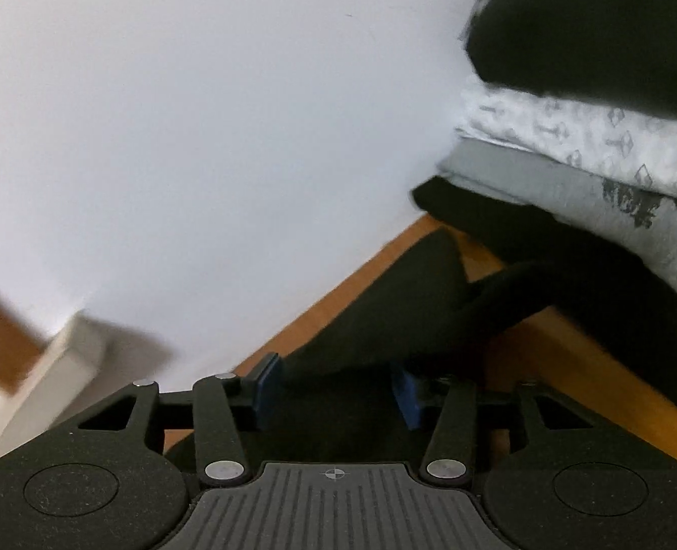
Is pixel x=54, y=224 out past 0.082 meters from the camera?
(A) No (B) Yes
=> B
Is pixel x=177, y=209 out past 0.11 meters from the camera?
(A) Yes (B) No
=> A
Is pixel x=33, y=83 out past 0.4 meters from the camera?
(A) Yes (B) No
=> B
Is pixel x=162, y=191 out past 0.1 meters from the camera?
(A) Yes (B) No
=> A
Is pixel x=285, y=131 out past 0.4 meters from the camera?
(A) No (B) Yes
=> A
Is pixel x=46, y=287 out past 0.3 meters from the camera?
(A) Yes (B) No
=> B
